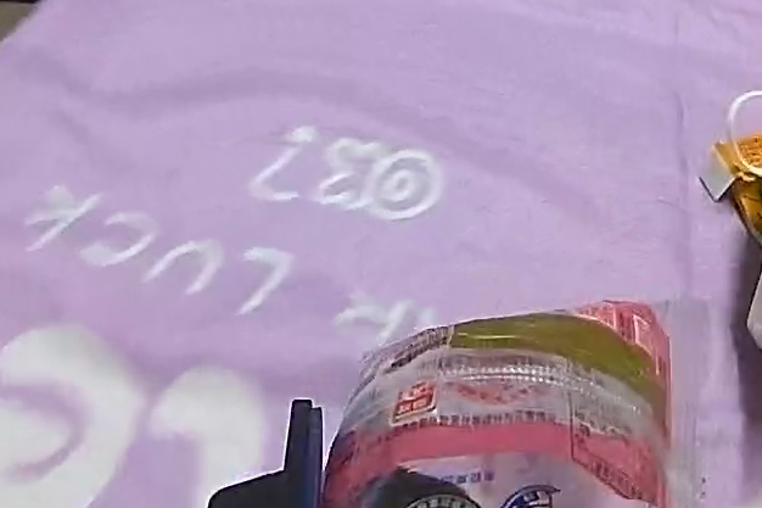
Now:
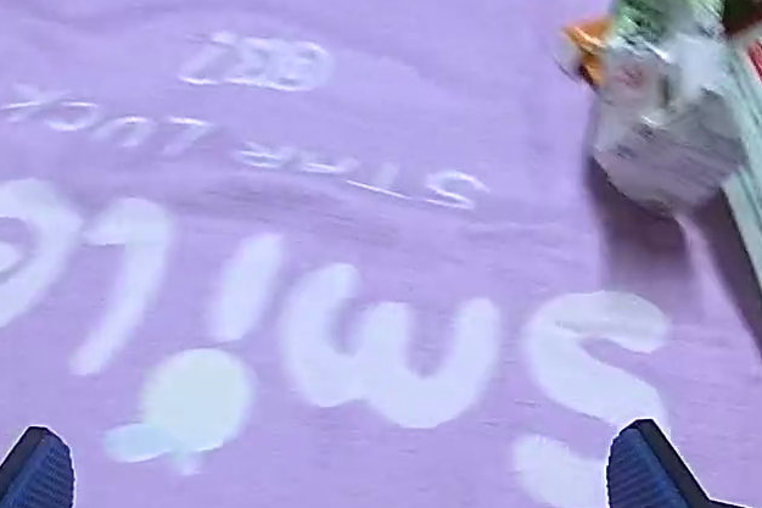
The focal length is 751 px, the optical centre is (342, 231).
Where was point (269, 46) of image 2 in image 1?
[360, 151]
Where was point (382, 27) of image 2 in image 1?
[496, 131]
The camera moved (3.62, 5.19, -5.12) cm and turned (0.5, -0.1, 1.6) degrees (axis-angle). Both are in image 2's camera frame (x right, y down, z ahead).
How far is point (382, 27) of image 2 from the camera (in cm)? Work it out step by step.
Same point in image 1: (496, 131)
Lens distortion: small
Corrected for the turn = (496, 131) rotated by (-0.5, 0.1, -1.6) degrees = (494, 133)
Shift in x = 494 - 382 = 112 px
Pixels from centre = 494 - 342 = 152 px
Depth = (focal length × move right - pixels from centre × move ahead) / shift = (751 × 3.62 - 152 × (-5.12)) / 112 = (2718.62 - (-778.24)) / 112 = 3496.86 / 112 = 31.2 cm
